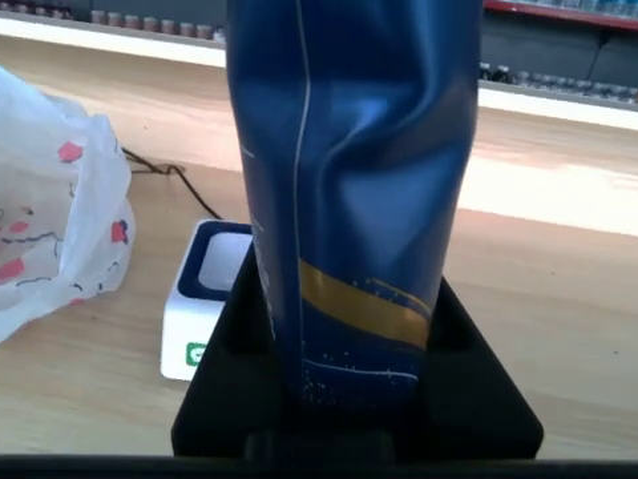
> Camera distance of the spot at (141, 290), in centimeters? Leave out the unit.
36
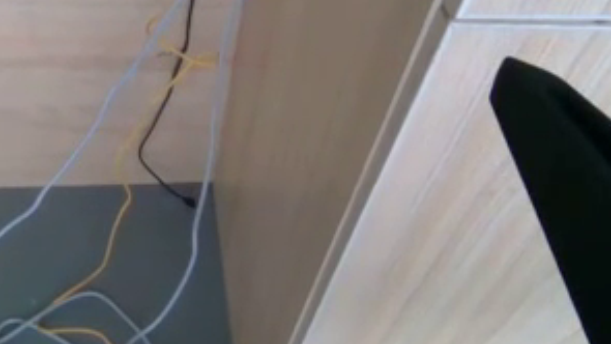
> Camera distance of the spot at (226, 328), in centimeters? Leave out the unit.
112
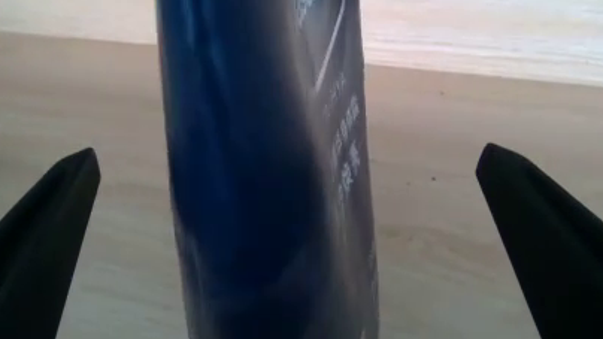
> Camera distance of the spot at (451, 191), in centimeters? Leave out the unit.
29
